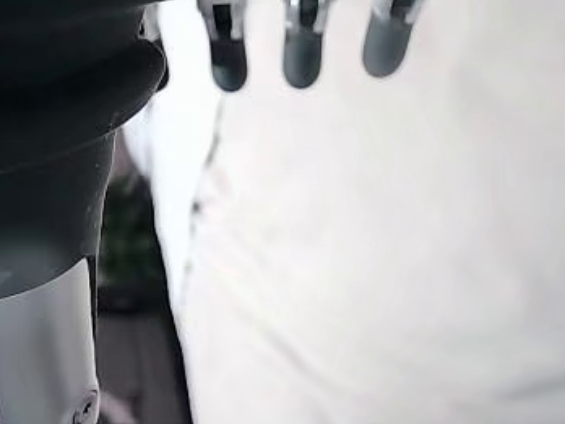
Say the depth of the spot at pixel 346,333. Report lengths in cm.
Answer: 43.3 cm
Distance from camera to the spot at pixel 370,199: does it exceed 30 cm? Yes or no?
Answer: yes
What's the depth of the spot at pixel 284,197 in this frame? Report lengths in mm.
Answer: 494 mm
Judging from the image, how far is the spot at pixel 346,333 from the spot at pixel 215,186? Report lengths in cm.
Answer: 30.5 cm
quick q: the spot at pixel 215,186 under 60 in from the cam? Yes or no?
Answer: yes
